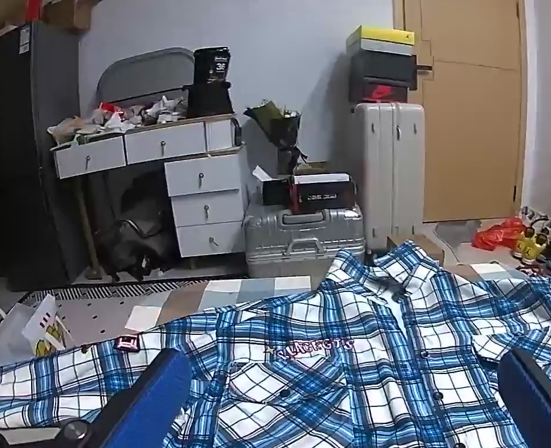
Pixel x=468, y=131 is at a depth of 1.9 m.
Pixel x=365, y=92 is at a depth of 1.5 m.
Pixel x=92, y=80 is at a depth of 1.8 m.
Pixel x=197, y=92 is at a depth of 1.5 m.
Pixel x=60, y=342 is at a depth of 0.9 m.
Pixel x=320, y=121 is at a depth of 1.9 m.
